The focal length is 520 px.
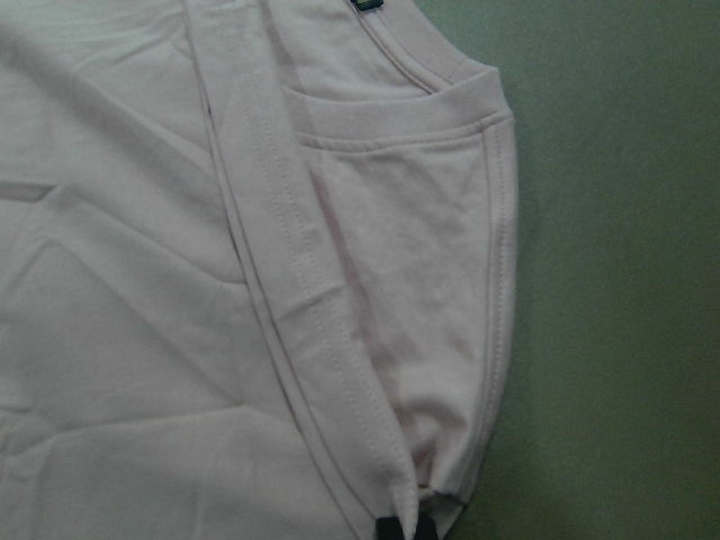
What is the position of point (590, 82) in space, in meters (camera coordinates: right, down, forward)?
(0.089, -0.072, 0.201)

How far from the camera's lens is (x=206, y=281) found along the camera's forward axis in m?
0.18

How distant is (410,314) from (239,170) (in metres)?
0.08

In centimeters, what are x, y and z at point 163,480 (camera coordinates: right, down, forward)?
(-6.1, 6.5, 15.9)

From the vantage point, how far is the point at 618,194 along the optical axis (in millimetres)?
187

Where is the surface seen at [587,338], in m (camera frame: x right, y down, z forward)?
(0.074, 0.023, 0.171)

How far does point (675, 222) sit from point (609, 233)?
24mm

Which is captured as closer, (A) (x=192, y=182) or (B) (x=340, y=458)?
(B) (x=340, y=458)

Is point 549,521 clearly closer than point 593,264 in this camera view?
Yes

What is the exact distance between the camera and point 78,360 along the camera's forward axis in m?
0.17

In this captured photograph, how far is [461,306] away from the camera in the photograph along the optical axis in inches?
6.88

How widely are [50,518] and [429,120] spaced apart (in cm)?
18.2

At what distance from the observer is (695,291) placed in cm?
17.5

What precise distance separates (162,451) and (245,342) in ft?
0.14

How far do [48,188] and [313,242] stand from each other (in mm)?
100

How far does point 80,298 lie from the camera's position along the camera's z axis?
178 millimetres

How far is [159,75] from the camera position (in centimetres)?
20.5

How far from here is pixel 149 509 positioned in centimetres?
15.7

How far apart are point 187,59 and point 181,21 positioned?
0.063ft

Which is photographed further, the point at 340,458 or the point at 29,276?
the point at 29,276

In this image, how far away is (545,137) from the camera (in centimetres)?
19.4
